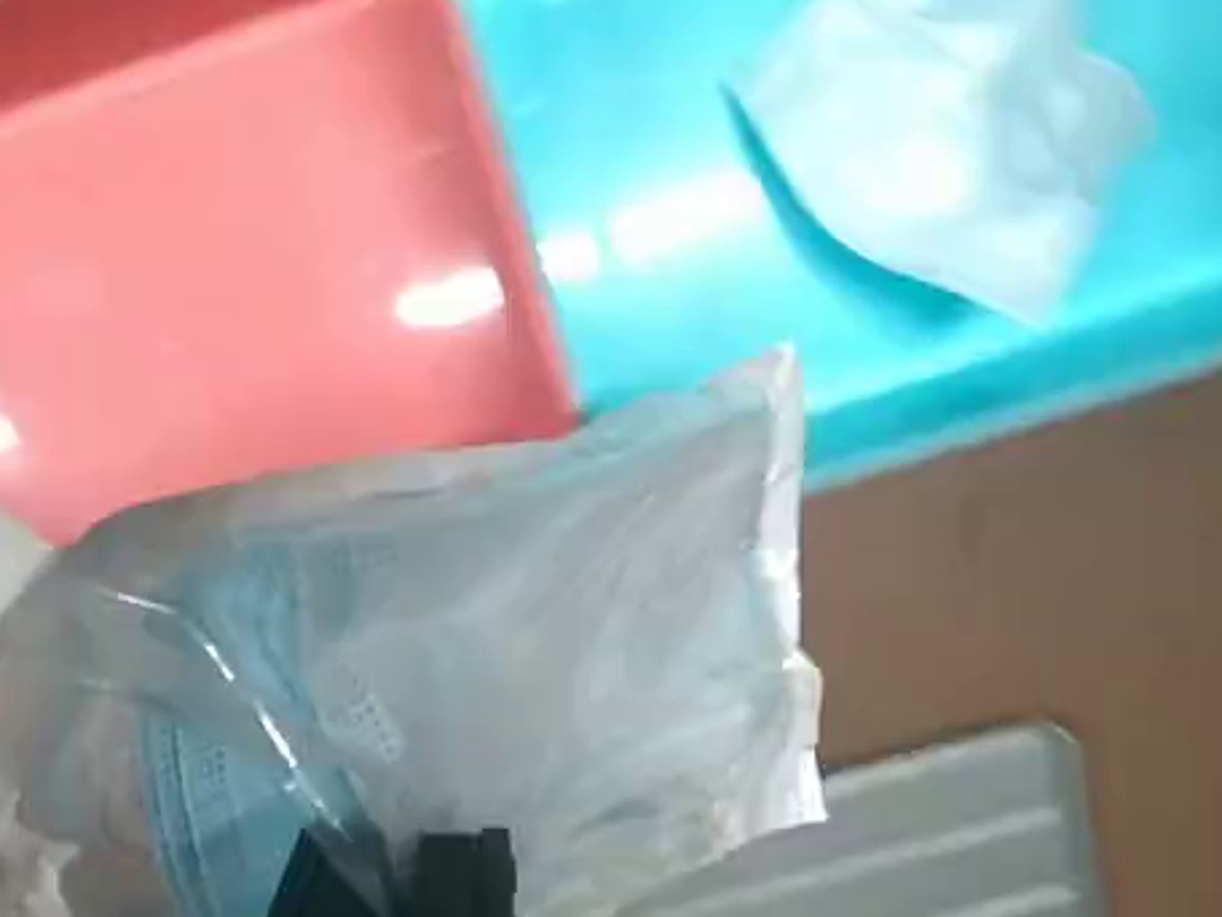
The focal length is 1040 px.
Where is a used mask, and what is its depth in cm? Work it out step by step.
Location: (944, 108)
Edge pixels: (788, 24), (1106, 179)
Size in the image = √((1106 - 788)² + (179 - 24)²) = 354 px
True size ≈ 14.5 cm
Depth = focal length · true size / size in the image = 1040 · 14.5 / 354 = 42.6 cm
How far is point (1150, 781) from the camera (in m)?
0.497
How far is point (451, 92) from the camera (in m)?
0.438
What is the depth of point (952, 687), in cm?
48.9
